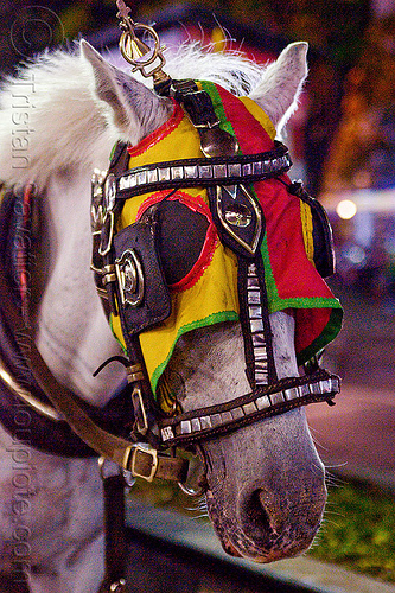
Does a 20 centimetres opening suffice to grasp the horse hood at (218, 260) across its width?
No

